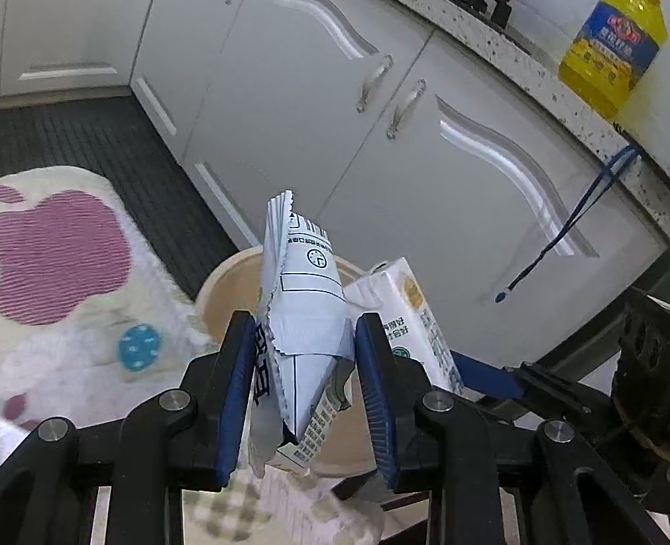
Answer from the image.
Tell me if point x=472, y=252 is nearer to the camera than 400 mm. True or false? false
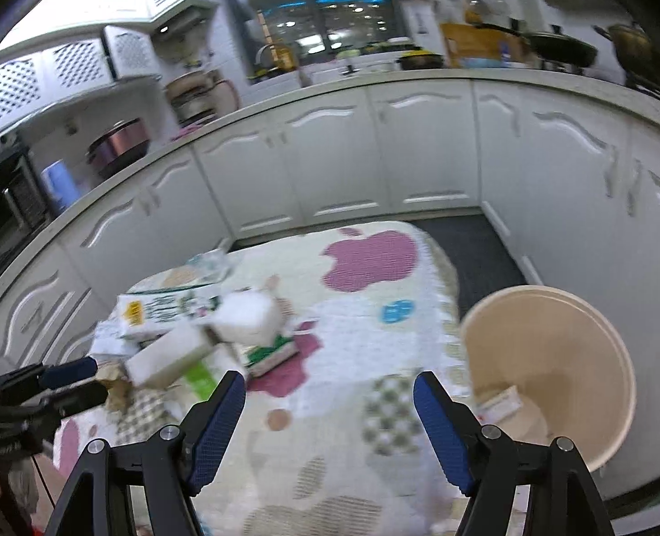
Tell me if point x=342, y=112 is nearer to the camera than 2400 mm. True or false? true
